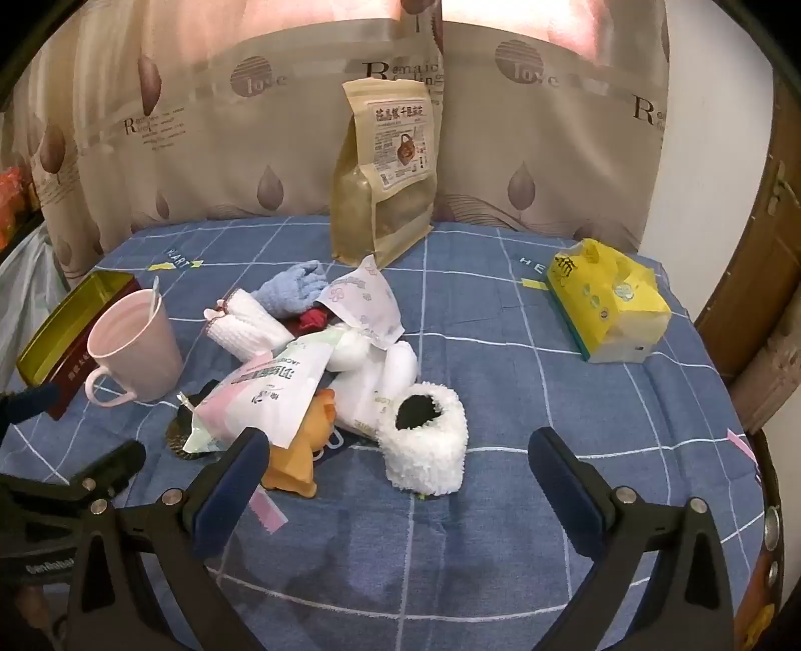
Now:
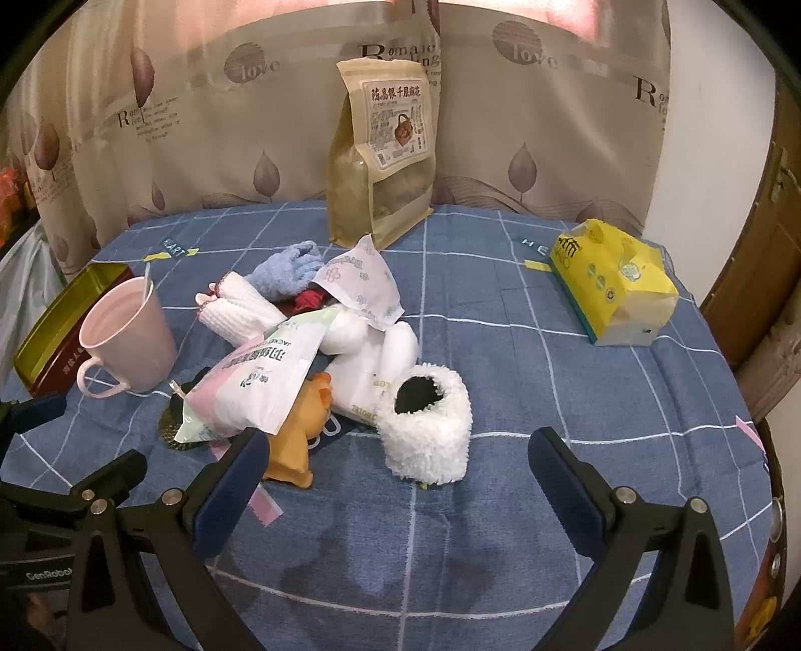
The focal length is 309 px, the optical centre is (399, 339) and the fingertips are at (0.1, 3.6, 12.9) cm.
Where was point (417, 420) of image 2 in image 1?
[416, 436]
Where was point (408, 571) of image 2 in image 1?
[406, 576]
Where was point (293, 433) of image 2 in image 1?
[299, 446]
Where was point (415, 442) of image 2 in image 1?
[415, 455]
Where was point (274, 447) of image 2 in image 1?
[281, 459]
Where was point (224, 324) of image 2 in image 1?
[232, 340]
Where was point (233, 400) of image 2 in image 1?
[244, 415]
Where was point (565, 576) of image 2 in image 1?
[557, 583]
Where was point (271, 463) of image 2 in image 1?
[276, 472]
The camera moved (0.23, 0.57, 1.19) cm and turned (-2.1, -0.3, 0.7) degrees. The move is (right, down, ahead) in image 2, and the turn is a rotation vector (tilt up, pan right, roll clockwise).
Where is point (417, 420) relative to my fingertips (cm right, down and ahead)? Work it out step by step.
Same point in image 1: (416, 436)
Lens distortion: small
Without the rotation = (416, 436) rotated by (2.1, 0.3, -0.7) degrees = (419, 424)
Shift in y = 424 - 420 = 4 px, too small to triangulate
Depth: about 17.0 cm
Right of the camera = (x - centre x) * depth / focal length = (417 - 399) * 17.0 / 309 = 1.0 cm
Down from the camera = (y - centre y) * depth / focal length = (420 - 339) * 17.0 / 309 = 4.5 cm
From the fingertips = (right, down, depth) - fingertips = (1.0, 4.5, 17.0) - (0.1, 3.6, 12.9) = (0.9, 0.9, 4.1) cm
If I closed now, would that point be between the fingertips? no
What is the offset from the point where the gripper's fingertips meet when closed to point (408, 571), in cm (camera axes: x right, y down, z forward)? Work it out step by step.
Same point in image 1: (406, 576)
Lens distortion: too large to triangulate
Depth: about 14.3 cm
Right of the camera: about 0.5 cm
Down from the camera: about 13.5 cm
From the fingertips = (right, down, depth) - fingertips = (0.5, 13.5, 14.3) - (0.1, 3.6, 12.9) = (0.4, 9.9, 1.4) cm
If I closed now, would that point be between the fingertips? no
